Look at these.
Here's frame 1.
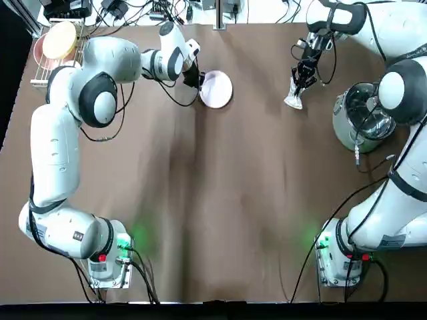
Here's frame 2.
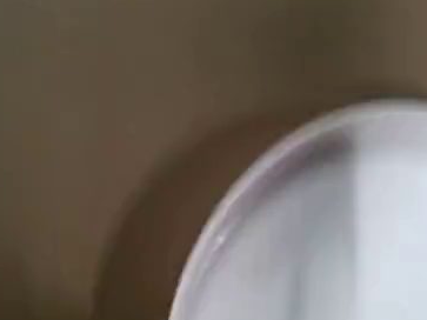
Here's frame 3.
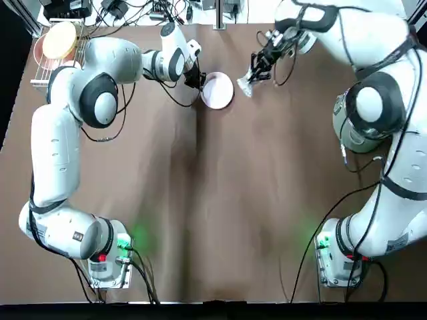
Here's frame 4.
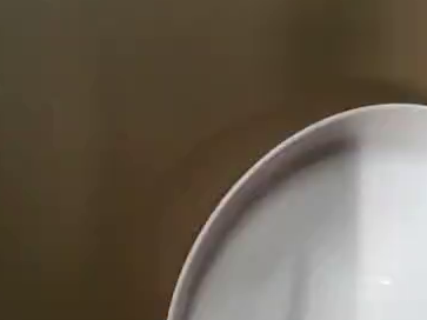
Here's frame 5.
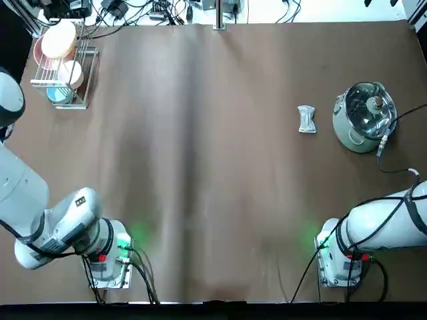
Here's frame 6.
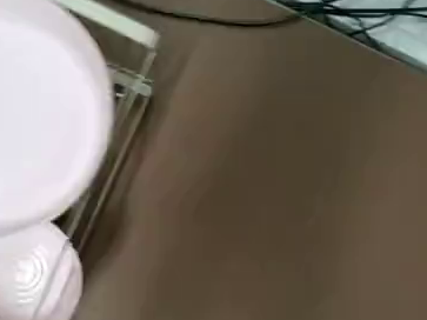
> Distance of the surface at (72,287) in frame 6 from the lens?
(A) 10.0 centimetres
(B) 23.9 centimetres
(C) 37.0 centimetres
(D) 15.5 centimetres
C
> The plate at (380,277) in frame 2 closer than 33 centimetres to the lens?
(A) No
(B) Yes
B
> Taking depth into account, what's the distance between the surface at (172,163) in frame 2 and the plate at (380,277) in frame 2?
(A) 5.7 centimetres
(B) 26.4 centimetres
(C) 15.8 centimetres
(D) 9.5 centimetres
D
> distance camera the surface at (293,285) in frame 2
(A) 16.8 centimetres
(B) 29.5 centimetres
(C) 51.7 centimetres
A
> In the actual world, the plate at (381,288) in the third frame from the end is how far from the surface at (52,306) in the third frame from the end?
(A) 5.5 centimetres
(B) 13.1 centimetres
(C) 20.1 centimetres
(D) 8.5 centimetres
B
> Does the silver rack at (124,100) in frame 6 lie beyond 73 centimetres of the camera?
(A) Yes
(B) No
B
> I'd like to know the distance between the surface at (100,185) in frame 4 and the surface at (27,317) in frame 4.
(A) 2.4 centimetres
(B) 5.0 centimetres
B
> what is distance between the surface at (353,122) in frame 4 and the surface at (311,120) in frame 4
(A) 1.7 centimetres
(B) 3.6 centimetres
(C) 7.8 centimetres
A
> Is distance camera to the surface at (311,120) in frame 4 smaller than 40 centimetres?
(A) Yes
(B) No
A
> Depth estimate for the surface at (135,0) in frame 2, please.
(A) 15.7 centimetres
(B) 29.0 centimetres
A
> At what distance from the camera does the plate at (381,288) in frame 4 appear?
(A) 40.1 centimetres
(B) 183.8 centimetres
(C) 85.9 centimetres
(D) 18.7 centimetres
D
